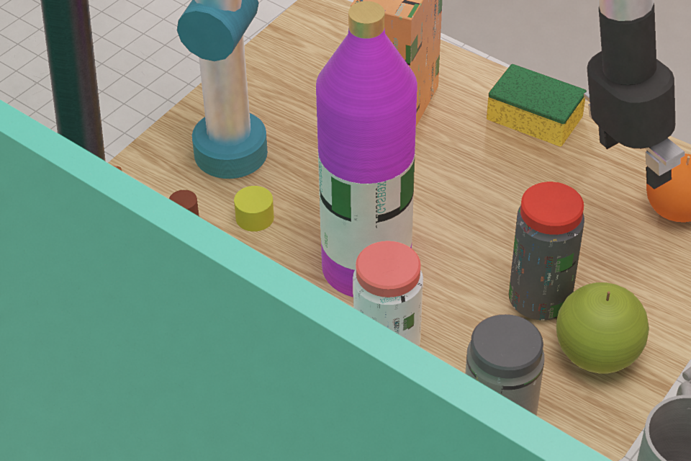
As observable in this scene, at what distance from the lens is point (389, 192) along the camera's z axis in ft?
4.260

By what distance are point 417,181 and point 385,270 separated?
0.833 ft

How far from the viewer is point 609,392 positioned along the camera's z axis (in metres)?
1.315

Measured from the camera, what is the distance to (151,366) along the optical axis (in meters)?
0.951

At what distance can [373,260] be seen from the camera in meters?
1.280

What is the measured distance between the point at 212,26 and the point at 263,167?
20.3cm

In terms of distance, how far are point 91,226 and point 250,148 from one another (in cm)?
61.6

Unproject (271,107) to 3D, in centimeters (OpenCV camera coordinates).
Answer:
(-8.1, -13.4, 158.9)

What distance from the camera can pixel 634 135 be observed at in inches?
50.25

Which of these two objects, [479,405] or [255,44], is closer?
[479,405]

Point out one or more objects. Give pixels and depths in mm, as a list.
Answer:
- jar (390, 287): 1259 mm

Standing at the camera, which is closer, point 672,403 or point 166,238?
point 166,238

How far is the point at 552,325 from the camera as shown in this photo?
1.371m

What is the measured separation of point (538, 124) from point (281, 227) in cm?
29.8

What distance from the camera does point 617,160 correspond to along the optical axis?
1.526 meters

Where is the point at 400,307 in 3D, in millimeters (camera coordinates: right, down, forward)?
(48, 68, 1276)

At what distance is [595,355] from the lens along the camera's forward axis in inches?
50.62
